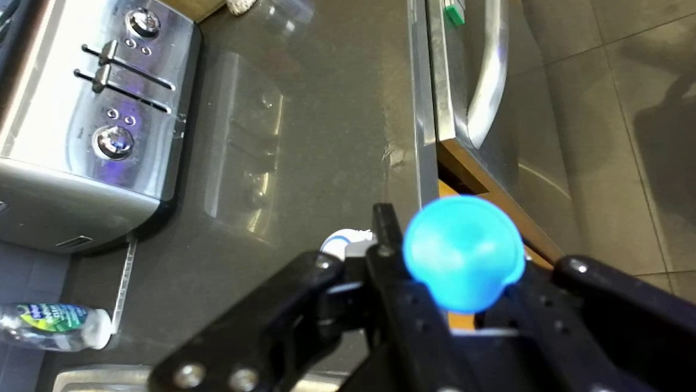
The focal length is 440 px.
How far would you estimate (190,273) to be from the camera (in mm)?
476

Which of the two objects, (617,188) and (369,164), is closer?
(369,164)

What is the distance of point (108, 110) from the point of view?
0.472m

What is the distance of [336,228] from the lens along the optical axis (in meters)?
0.369

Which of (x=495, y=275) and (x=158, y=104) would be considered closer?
(x=495, y=275)

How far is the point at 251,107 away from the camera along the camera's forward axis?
1.666 ft

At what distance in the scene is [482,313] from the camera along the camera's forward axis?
117 millimetres

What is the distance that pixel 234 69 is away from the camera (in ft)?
1.830

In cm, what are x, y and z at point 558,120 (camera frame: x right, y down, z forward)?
(56.4, -20.4, 117.3)

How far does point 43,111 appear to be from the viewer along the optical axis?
1.416 feet

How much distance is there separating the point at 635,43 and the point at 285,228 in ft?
3.772

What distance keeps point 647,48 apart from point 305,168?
3.618 ft

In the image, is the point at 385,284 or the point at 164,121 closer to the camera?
the point at 385,284

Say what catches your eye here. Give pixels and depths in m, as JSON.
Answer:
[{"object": "soap bottle", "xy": [43, 327], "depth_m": 0.478}, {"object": "curved steel handle", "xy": [490, 72], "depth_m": 0.427}, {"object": "steel toaster", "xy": [100, 110], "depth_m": 0.466}]

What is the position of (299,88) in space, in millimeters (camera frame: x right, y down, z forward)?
(-52, -115, 462)

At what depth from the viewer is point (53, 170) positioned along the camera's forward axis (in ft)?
1.385

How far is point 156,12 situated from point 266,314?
56.7 centimetres

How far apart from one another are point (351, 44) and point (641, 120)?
94.4 centimetres
